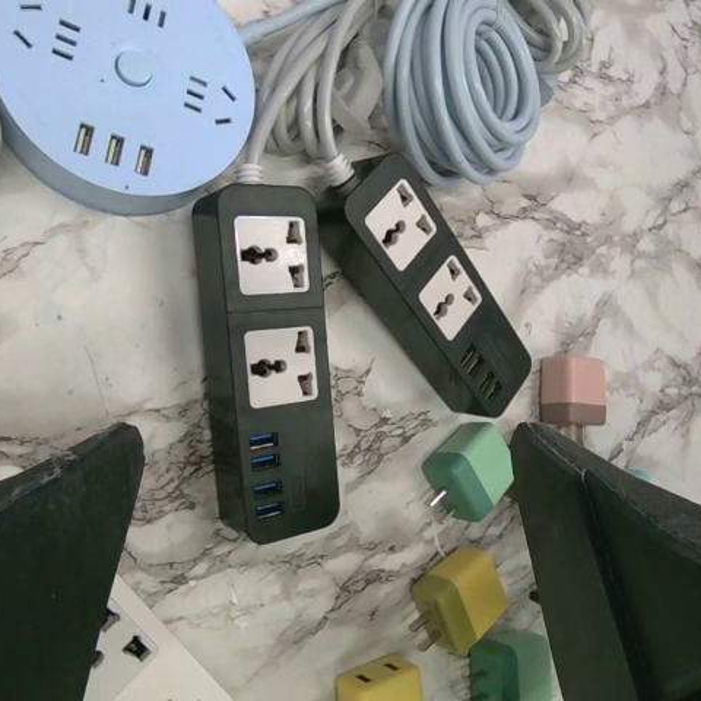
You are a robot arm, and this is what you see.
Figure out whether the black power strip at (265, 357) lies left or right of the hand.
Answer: left
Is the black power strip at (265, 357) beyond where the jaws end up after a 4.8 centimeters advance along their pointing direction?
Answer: yes
